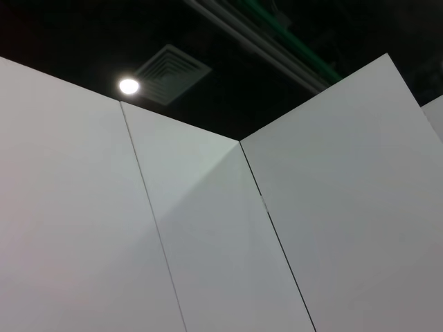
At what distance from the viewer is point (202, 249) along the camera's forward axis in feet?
2.33

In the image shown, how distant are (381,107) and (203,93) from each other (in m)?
2.60

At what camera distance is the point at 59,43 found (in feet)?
8.25

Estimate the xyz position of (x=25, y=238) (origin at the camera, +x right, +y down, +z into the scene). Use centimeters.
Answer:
(-20.7, 7.6, 46.1)

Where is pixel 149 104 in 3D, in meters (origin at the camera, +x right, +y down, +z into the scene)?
(-0.507, -0.475, 3.168)

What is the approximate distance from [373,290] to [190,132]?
18.82 inches

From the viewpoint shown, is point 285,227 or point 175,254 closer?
point 175,254

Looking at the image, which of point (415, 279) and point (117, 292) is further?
point (415, 279)

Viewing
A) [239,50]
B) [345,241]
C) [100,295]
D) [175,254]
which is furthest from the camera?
[239,50]

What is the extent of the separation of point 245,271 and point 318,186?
26.8cm

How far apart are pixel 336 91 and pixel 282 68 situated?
2.79m

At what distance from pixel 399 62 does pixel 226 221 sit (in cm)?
380.6

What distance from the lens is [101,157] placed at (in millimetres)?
630

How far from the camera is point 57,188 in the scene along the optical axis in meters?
0.53

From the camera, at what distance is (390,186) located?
837 mm

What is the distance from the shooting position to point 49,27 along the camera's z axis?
8.039 ft

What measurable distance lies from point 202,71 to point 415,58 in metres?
2.10

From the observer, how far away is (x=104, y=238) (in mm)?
551

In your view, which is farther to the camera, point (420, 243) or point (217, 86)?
point (217, 86)

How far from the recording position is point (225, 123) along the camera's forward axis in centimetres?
364.2

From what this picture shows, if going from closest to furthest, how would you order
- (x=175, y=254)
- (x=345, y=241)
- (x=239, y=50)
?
(x=175, y=254)
(x=345, y=241)
(x=239, y=50)

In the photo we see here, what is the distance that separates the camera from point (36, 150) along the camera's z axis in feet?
1.77

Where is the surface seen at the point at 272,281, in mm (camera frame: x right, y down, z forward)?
(109, 224, 831)
